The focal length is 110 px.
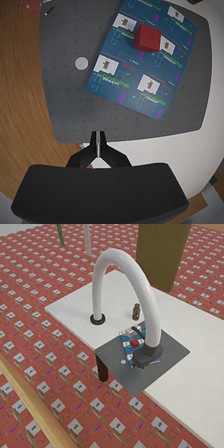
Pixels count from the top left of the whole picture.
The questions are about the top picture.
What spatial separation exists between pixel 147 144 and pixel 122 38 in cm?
22.3

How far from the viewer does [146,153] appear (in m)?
0.26

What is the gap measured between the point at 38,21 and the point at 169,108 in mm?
1091

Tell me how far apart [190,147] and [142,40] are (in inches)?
12.59

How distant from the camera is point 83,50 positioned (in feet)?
0.53

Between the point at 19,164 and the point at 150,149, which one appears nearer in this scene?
the point at 150,149

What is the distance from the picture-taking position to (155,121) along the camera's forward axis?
0.733 ft

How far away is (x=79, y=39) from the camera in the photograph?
15.3cm

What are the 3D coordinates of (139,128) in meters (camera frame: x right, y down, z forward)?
(0.058, 0.034, 0.227)

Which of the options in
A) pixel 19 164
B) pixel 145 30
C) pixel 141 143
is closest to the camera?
pixel 145 30

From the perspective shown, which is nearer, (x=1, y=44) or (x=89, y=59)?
(x=89, y=59)

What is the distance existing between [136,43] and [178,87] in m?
0.13

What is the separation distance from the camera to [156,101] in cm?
18.9

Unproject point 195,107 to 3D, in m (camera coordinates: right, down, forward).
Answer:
(0.206, -0.012, 0.222)

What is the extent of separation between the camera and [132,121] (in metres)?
0.22

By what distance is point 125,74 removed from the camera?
168 mm

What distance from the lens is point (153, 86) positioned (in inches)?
7.03
